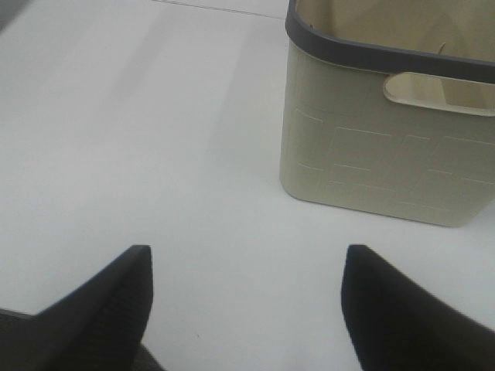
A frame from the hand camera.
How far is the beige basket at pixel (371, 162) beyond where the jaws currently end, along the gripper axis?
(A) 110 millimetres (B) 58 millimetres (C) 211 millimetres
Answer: (C)
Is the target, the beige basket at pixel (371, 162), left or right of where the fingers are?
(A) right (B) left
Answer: (A)
